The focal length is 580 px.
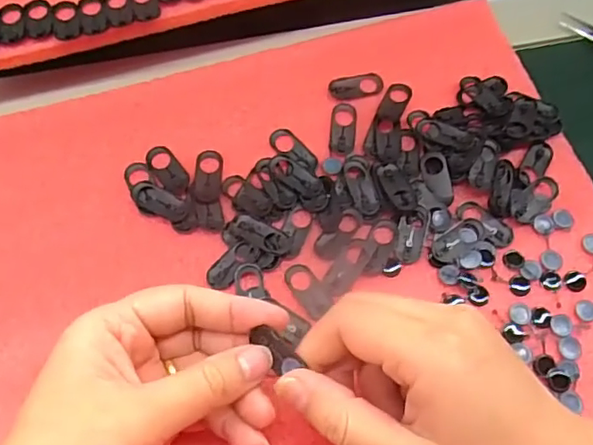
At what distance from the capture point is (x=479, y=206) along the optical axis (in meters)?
0.309

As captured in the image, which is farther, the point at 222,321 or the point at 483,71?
the point at 483,71

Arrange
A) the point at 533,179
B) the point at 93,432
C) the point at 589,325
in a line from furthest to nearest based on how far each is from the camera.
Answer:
the point at 533,179 → the point at 589,325 → the point at 93,432

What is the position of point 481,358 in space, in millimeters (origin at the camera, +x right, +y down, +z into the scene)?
(67, 49, 209)

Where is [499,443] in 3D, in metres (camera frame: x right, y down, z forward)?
(0.071, 0.077, 0.204)

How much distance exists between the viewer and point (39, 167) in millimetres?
312

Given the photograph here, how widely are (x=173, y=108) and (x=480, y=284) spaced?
0.191 m

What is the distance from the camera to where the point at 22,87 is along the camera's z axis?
347mm

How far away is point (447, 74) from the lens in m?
0.341

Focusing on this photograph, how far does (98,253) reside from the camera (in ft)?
0.965

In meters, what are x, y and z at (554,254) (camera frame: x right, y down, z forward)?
(0.133, 0.017, 0.300)

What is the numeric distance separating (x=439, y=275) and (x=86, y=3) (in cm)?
24.0

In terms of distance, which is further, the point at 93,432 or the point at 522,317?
the point at 522,317

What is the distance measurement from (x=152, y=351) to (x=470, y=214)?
0.175 meters

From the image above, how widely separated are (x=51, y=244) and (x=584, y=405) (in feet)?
0.885

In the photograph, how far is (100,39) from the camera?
0.313 m

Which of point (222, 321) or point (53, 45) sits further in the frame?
point (53, 45)

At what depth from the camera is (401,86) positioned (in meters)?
0.337

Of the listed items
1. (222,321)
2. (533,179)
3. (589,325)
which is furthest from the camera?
(533,179)

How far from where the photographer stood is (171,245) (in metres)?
0.298

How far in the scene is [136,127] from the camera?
1.058 ft

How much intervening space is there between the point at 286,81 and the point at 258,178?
65 mm

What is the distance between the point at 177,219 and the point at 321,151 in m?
0.086
